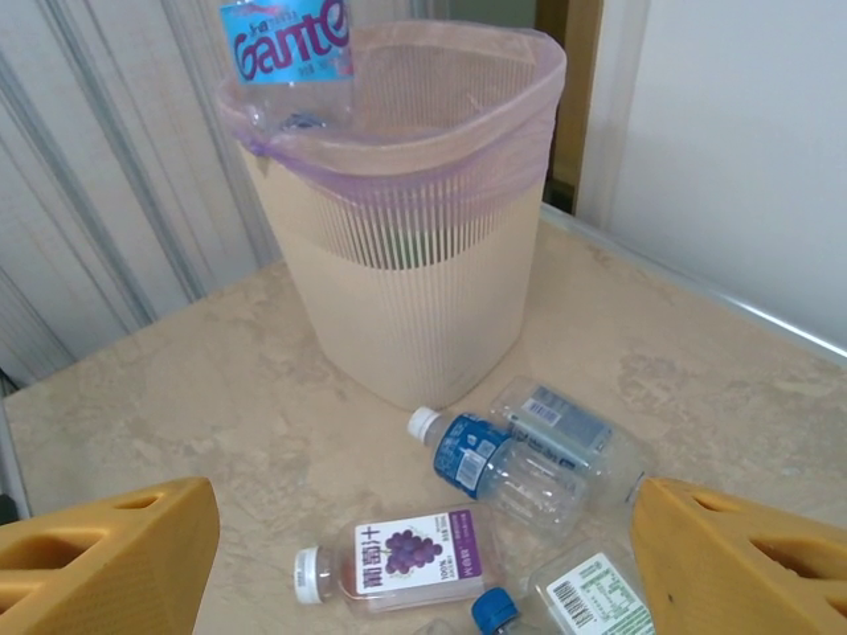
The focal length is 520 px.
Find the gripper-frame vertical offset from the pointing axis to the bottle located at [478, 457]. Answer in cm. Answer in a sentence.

It's 22.5 centimetres down.

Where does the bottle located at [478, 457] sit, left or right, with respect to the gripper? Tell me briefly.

The bottle located at [478, 457]? right.

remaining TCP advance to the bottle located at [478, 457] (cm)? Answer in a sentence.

That'd be 26.2 centimetres.

